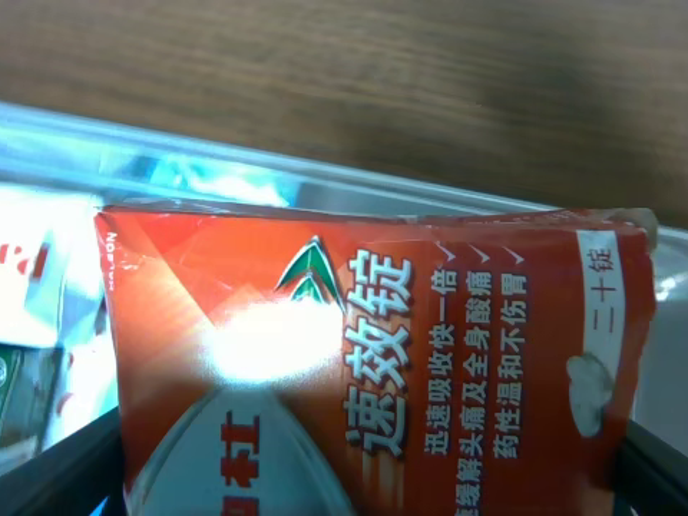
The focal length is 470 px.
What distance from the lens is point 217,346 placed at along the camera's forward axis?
0.227 ft

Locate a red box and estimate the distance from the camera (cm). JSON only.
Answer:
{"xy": [374, 357], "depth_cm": 6.7}

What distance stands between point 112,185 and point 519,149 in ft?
0.607

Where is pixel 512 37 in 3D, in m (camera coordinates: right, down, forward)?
(0.083, -0.108, 0.223)

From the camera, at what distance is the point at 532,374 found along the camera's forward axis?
0.214ft

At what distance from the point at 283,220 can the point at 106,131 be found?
185mm

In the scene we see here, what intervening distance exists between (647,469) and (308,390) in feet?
0.158

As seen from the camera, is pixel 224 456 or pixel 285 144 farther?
pixel 285 144

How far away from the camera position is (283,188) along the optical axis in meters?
0.211

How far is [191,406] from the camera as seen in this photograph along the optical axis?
70 millimetres

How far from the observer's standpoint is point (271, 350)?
0.068 meters

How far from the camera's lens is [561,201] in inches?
8.23

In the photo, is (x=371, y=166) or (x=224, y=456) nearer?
(x=224, y=456)

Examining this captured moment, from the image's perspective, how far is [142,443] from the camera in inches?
2.83

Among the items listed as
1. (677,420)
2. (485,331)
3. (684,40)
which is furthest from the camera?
(684,40)

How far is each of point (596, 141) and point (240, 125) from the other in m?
0.168

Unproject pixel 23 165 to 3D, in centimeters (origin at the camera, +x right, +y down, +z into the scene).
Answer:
(-14.1, -4.1, 21.2)

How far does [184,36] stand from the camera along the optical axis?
0.736ft
